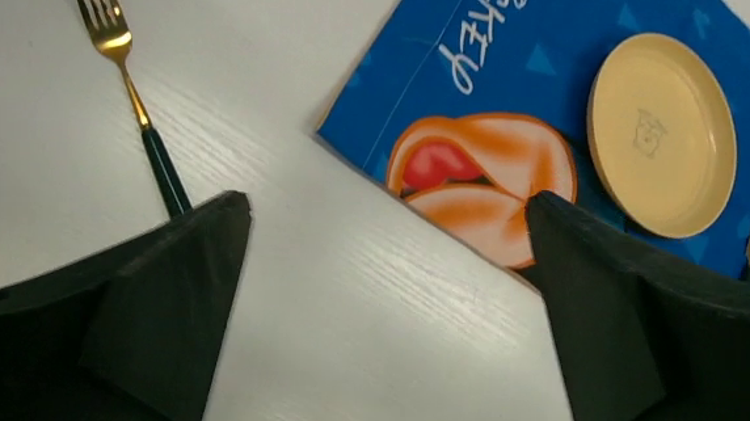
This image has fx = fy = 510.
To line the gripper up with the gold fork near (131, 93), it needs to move 0.177m to the left.
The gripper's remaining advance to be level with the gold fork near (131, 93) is 0.158m.
